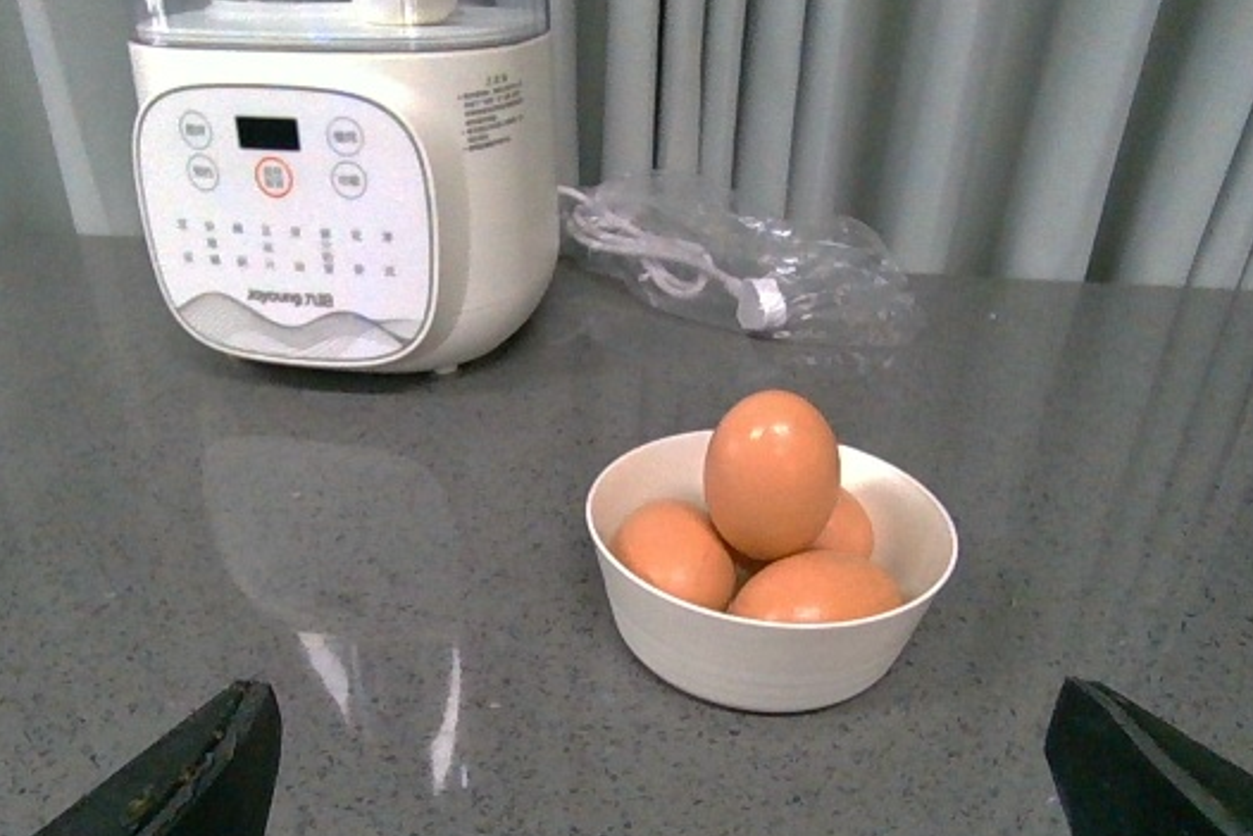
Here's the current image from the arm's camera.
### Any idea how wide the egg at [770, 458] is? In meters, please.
Approx. 0.042 meters

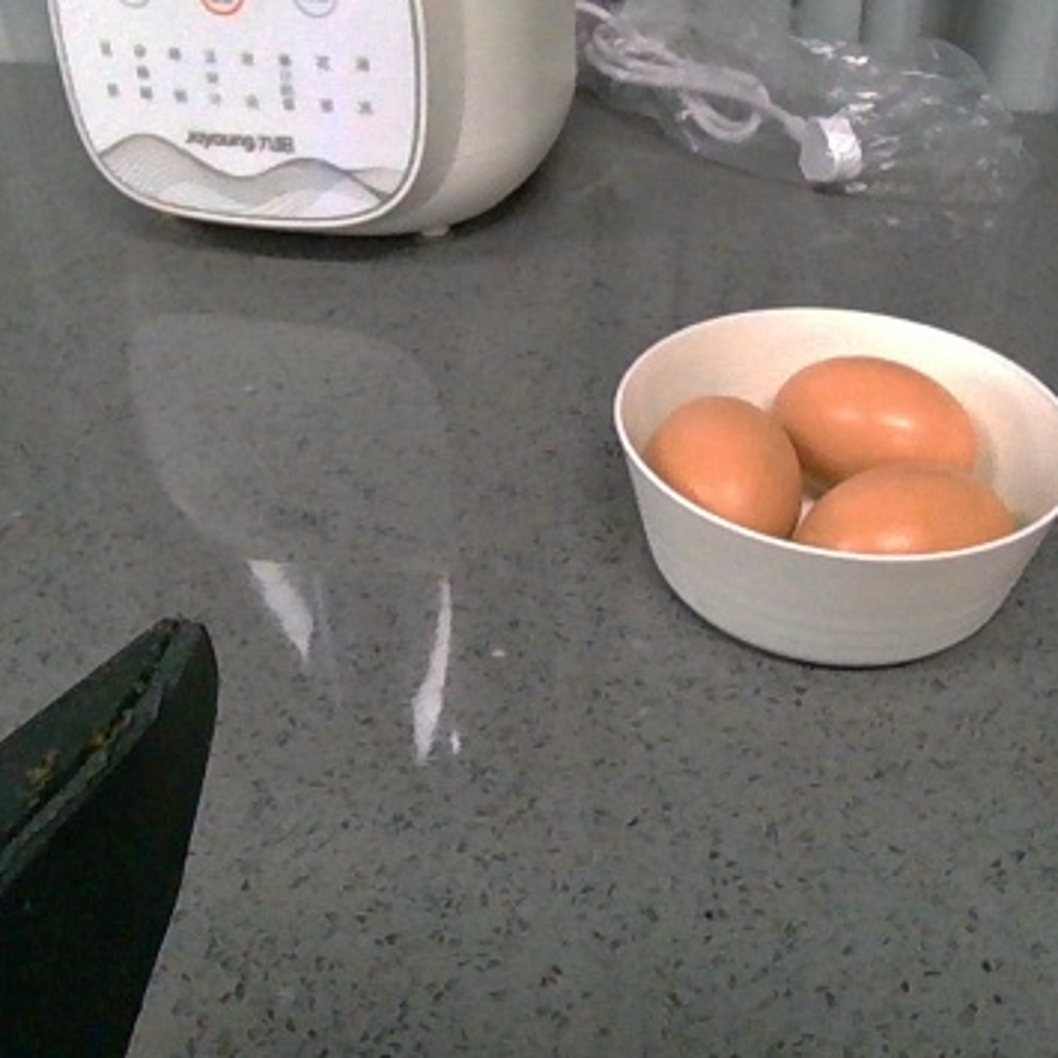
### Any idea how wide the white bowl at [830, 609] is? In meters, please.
Approx. 0.104 meters

